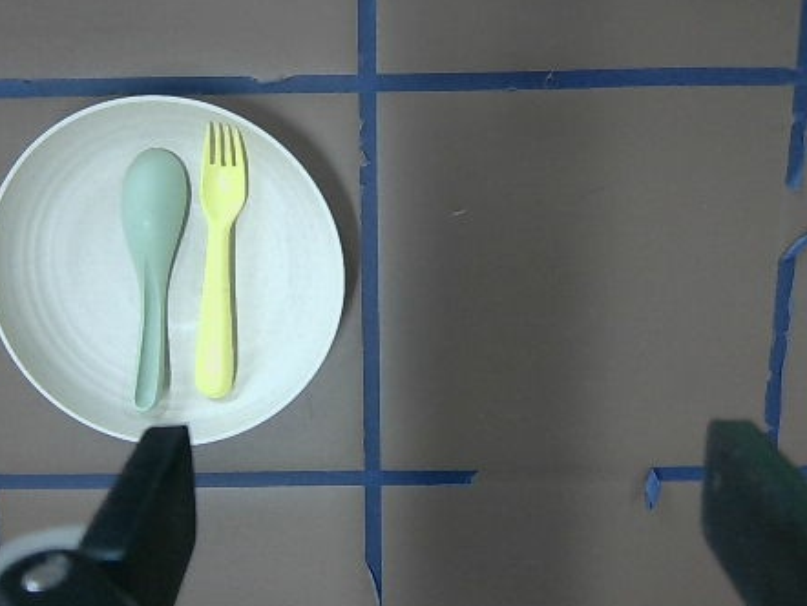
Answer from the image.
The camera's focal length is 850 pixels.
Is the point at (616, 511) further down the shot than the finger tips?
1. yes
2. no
1.
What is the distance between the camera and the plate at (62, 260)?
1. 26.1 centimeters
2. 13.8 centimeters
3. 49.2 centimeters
3.
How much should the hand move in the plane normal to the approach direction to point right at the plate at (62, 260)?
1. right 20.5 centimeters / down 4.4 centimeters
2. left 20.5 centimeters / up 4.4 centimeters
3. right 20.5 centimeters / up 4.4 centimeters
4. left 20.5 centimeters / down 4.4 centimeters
4.
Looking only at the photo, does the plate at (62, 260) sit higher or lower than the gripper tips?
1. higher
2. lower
1.
